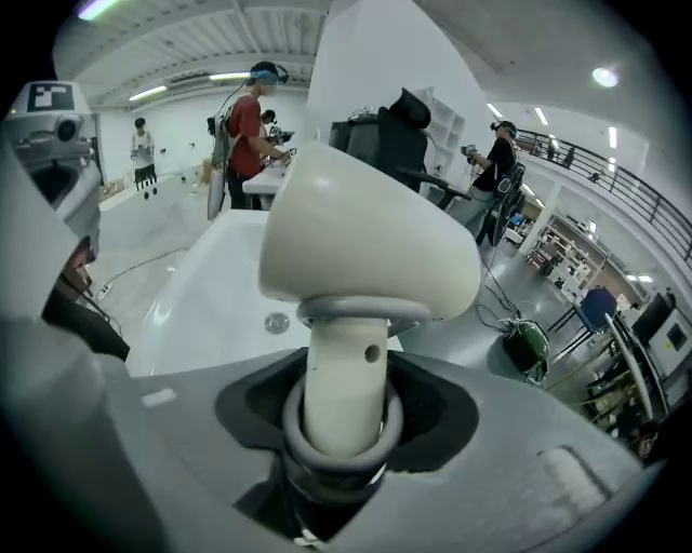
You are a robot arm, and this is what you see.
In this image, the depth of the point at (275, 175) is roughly one thousand twelve millimetres.
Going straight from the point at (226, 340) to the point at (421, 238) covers three hundred sixty-nine millimetres.
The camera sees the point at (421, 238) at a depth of seventy-four millimetres.
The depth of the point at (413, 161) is nine hundred thirty-four millimetres.
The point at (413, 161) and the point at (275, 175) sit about nine hundred sixty-one millimetres from each other.
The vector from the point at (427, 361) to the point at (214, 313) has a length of three hundred sixty-eight millimetres.
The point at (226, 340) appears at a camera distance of two hundred sixty-six millimetres.
